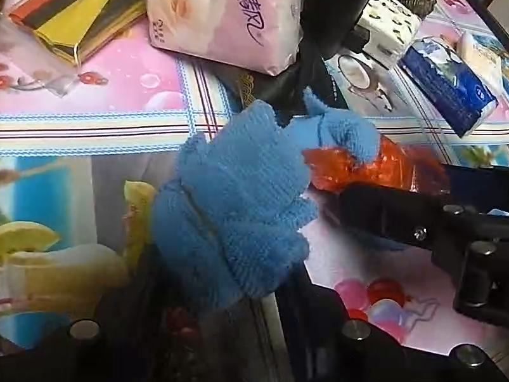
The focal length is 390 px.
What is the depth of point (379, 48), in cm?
24.9
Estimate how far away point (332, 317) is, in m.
0.087
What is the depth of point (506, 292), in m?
0.070
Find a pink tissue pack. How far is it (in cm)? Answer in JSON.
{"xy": [219, 0], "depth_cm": 16.5}
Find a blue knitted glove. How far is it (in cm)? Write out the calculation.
Location: (225, 224)
Opposite edges: (161, 253), (308, 172)
Size in pixels = sqrt((308 - 161)^2 + (253 - 172)^2) = 168 px
Real size ≈ 4.7 cm
Depth = focal length * real size / size in pixels = 390 * 4.7 / 168 = 10.9 cm
